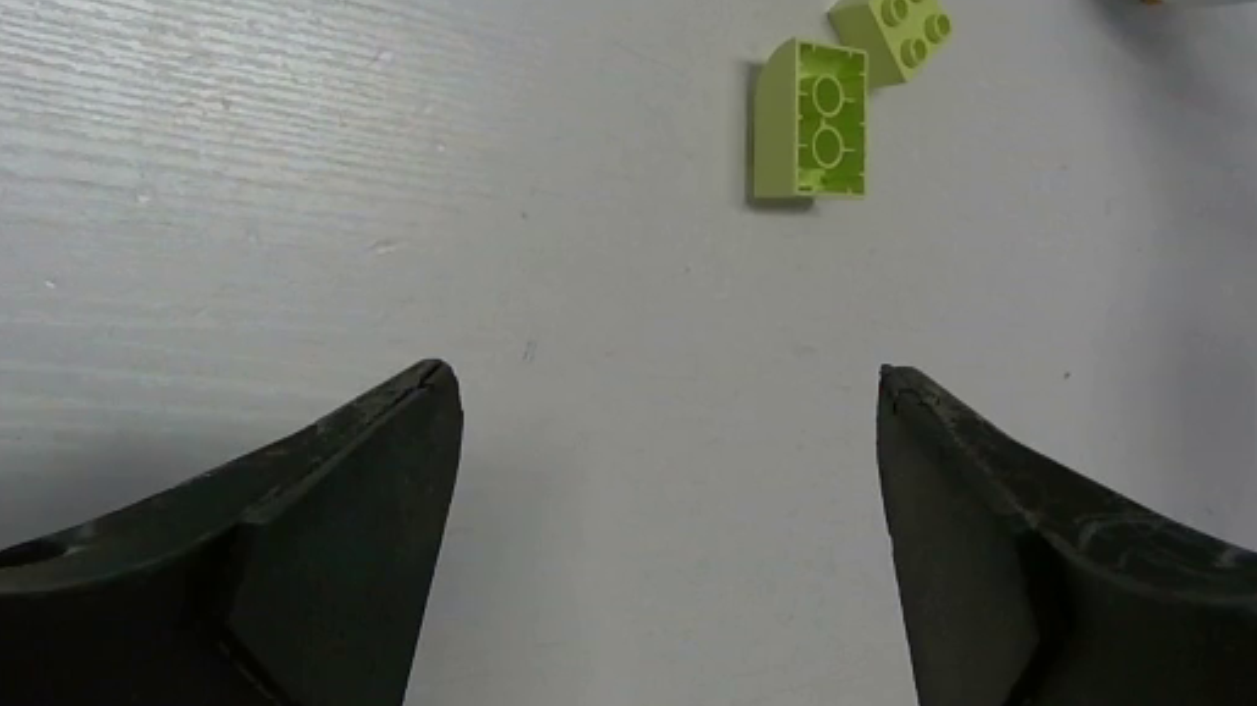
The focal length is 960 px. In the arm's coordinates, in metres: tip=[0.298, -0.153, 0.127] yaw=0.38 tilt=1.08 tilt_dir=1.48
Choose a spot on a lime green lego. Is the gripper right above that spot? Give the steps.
Lime green lego: pixel (811, 86)
Where the gripper would land: (384, 351)
Gap right in the picture ≈ 0.123 m
Gap up in the picture ≈ 0.079 m
Picture right, in the arm's axes = (cos(yaw), sin(yaw)) = (cos(0.38), sin(0.38)) = (0.929, 0.371)
Picture up, in the arm's axes = (-sin(yaw), cos(yaw)) = (-0.371, 0.929)
Move = gap right × picture right + gap up × picture up = 0.123 × (0.929, 0.371) + 0.079 × (-0.371, 0.929) = (0.085, 0.119) m
Goal = tip + move = (0.298, -0.153) + (0.085, 0.119) = (0.383, -0.034) m
Length of the move = √(0.085² + 0.119²) = 0.146 m
Lined up (within 0.02 m)? 0.146 ≥ 0.02, so no
